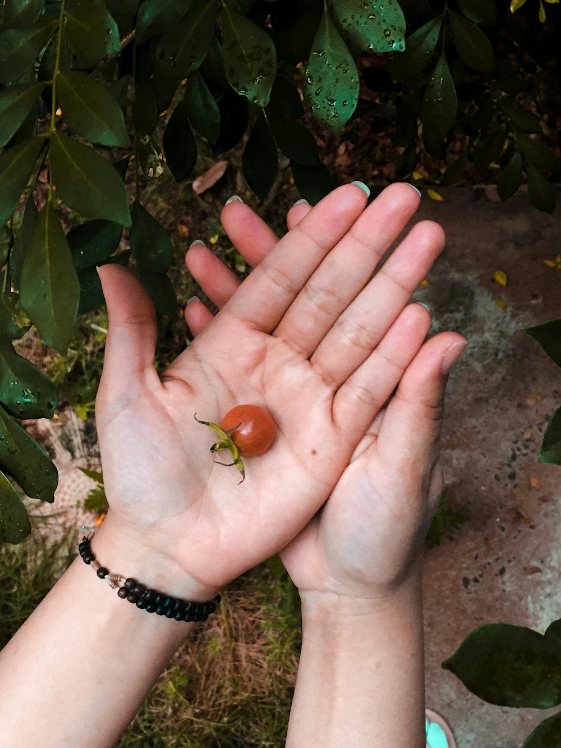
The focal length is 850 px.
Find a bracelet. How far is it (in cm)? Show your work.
Position in the image: (148, 594)
Opposite edges: (78, 549), (205, 619)
Size in the image = √((205 − 78)² + (619 − 549)²) = 145 px
Real size ≈ 5.7 cm
Depth = focal length × real size / size in the image = 850 × 5.7 / 145 = 33.4 cm
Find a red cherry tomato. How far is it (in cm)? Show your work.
Position in the image: (250, 428)
Opposite edges: (231, 410), (268, 448)
Size in the image = √((268 − 231)² + (448 − 410)²) = 53 px
Real size ≈ 2.0 cm
Depth = focal length × real size / size in the image = 850 × 2.0 / 53 = 32.1 cm
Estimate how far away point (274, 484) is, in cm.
33.1
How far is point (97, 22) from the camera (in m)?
0.228
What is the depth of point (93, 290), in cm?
32.0
